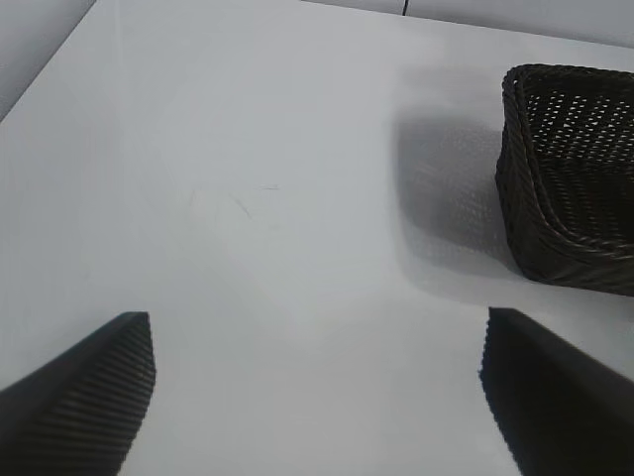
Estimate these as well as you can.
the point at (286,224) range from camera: 43.8 cm
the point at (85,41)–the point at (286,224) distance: 33.2 cm
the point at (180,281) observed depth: 39.2 cm
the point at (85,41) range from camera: 56.7 cm
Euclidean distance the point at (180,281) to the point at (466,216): 25.4 cm
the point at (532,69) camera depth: 43.6 cm
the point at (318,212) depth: 45.0 cm
